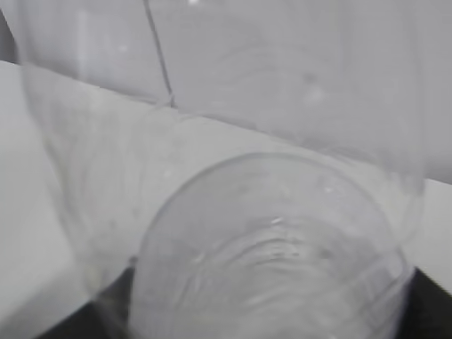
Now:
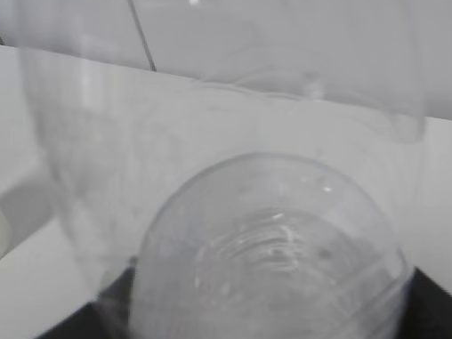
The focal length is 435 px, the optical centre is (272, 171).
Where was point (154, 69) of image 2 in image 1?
[172, 106]
